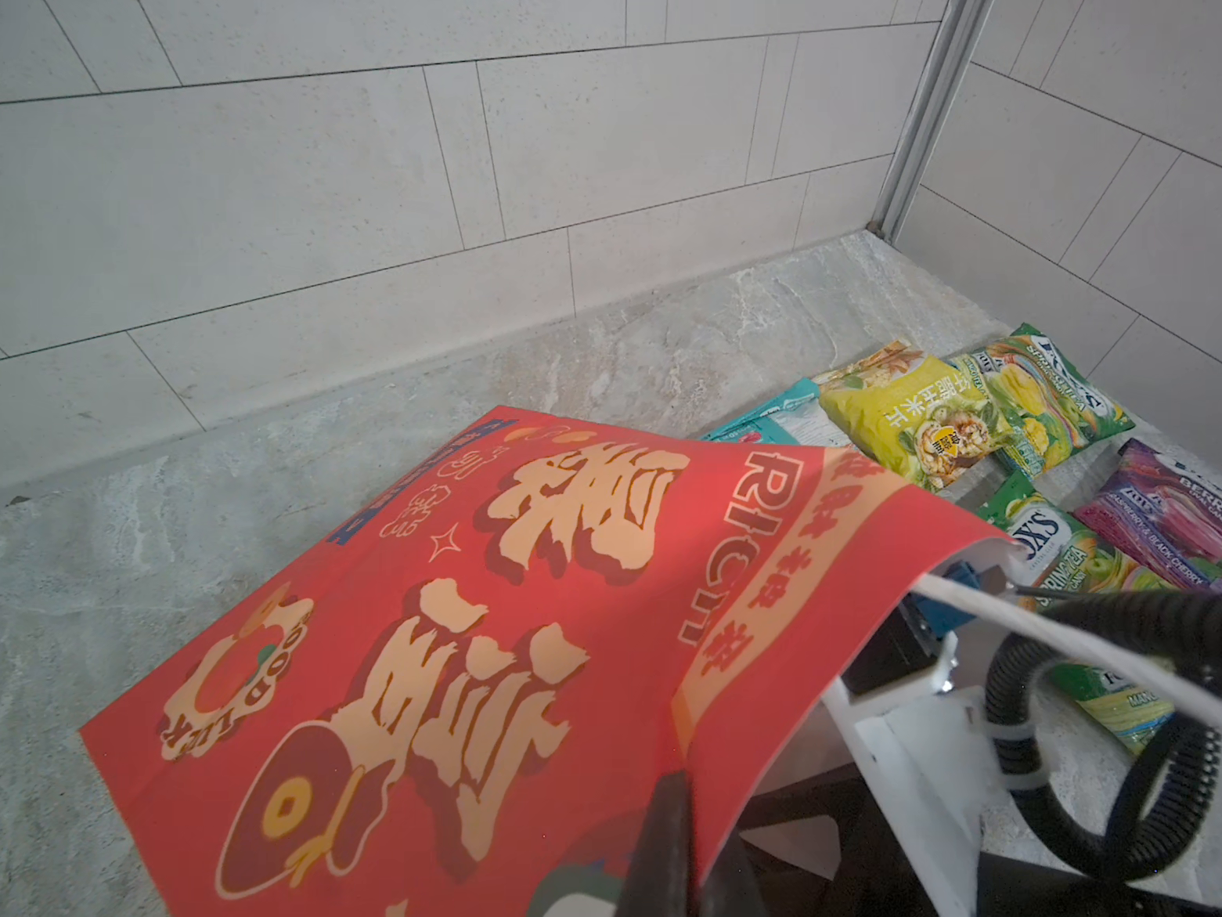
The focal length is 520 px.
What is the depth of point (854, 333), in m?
0.536
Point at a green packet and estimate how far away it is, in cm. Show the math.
Position in the image: (1061, 415)
Opposite edges: (1013, 334), (1072, 453)
Size in pixels = √((1072 - 1013)² + (453 - 334)²) = 133 px
True size ≈ 12.7 cm
Distance from the camera = focal length × true size / size in pixels = 520 × 12.7 / 133 = 49.7 cm
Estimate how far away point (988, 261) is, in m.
0.676
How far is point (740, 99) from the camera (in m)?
0.501
